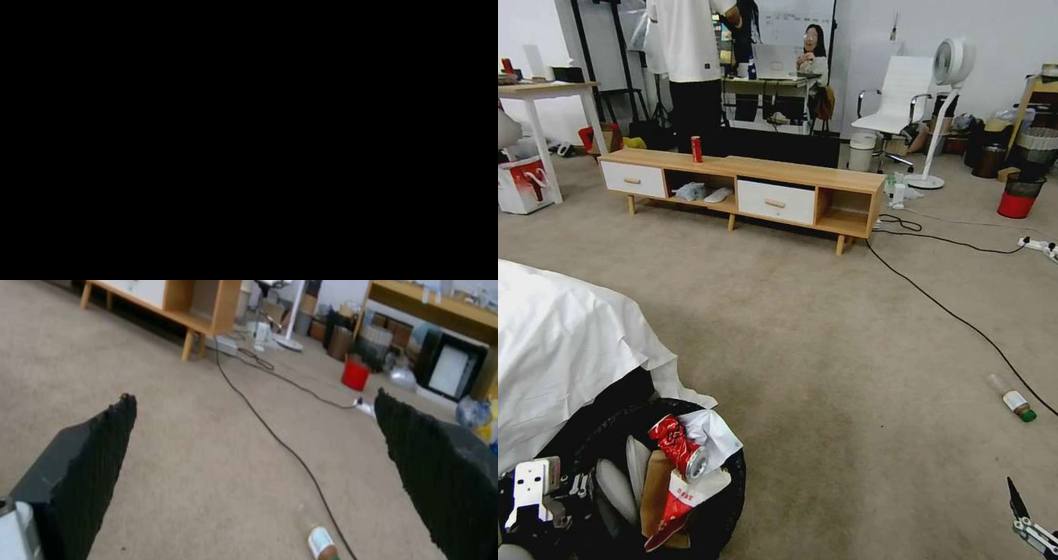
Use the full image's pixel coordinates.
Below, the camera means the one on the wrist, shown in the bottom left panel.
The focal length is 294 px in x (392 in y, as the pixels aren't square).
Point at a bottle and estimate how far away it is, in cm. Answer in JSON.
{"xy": [324, 554], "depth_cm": 60.9}
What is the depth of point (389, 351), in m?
3.301
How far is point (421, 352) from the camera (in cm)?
317.6
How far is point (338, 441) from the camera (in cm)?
126.3
